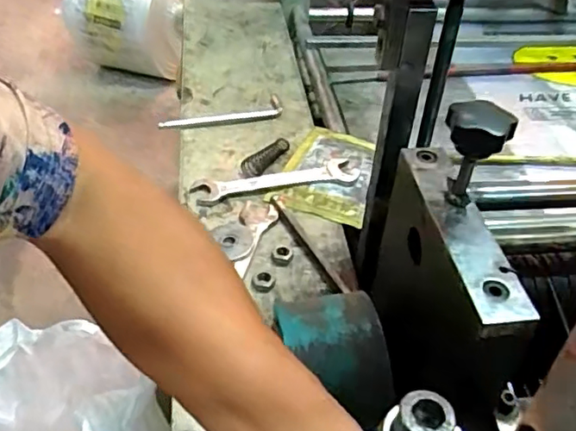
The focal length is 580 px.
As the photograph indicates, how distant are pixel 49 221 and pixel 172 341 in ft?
0.301

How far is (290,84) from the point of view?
0.771m

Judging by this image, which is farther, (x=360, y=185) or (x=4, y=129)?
(x=360, y=185)

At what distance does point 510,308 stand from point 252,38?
0.687m

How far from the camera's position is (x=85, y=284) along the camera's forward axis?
12.49 inches

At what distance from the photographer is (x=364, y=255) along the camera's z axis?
524mm

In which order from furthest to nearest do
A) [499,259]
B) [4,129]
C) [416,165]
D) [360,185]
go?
[360,185] → [416,165] → [499,259] → [4,129]

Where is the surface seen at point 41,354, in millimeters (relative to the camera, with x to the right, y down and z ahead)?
(-272, 153, 646)

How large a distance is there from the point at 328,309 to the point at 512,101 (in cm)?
60.5

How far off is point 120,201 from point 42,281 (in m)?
1.498

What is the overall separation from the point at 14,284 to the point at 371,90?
4.140 ft

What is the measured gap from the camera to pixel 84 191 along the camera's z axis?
1.008ft

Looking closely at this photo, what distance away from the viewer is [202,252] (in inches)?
11.97

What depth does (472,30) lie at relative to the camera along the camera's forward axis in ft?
3.557

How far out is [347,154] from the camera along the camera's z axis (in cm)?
65.8

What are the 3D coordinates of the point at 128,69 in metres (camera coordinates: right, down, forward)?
(-0.703, -0.644, 2.499)

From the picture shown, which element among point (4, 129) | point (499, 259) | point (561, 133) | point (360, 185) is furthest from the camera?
point (561, 133)

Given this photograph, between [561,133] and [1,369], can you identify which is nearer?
[1,369]

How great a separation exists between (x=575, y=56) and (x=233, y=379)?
0.882 meters

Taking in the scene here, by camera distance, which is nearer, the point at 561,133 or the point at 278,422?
the point at 278,422

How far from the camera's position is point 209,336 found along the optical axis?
0.286 m

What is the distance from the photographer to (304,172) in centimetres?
62.7

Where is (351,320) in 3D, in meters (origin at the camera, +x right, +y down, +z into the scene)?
(0.042, 0.069, 0.393)
